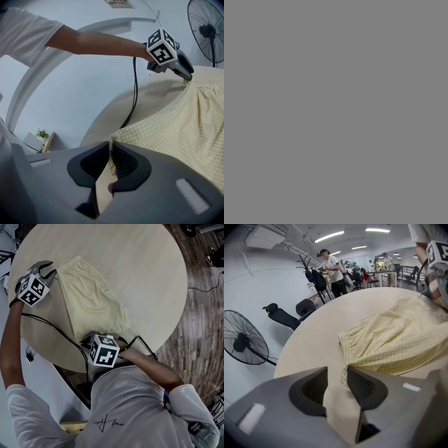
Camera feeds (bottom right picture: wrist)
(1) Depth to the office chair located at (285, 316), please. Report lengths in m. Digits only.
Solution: 0.950
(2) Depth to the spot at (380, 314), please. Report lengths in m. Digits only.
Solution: 0.165
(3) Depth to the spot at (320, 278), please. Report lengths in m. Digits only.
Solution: 1.105
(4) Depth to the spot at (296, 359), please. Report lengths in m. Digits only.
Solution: 0.248
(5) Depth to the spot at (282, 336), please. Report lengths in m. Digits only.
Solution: 1.224
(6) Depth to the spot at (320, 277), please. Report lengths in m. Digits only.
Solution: 1.096
